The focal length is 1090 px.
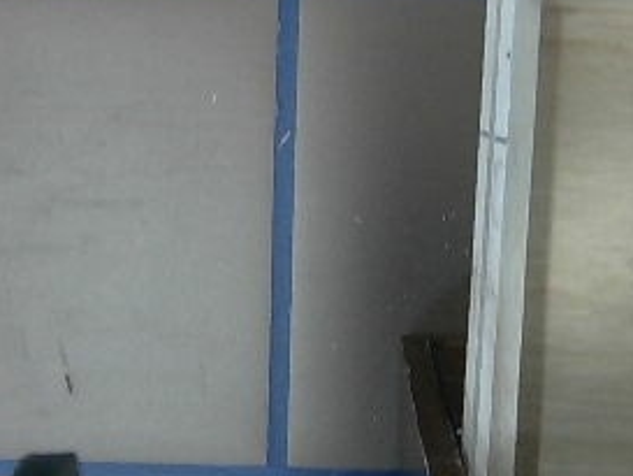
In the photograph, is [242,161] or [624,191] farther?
[242,161]

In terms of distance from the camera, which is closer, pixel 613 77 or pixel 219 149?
pixel 613 77

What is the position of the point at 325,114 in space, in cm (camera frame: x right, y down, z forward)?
(0.4, -5.7, 49.9)

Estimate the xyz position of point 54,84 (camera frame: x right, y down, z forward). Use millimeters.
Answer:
(-120, -71, 499)

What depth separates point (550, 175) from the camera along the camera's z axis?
38.1cm

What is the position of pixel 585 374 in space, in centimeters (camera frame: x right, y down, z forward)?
(9.6, 4.9, 39.0)

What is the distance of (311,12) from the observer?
489 millimetres

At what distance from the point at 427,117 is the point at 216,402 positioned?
0.170 m

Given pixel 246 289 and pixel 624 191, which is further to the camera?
pixel 246 289

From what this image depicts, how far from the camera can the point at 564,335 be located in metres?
0.388

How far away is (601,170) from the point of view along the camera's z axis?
1.247ft

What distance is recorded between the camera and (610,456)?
0.394 metres

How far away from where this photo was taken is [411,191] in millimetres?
505

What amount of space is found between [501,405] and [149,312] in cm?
22.3

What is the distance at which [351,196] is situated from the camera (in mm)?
506

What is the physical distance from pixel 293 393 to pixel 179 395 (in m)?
0.055

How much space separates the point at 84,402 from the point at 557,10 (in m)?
0.299

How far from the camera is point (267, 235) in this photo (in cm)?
51.1

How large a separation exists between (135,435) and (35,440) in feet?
0.160

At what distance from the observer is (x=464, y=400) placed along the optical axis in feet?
1.295

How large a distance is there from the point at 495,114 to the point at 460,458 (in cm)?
11.7
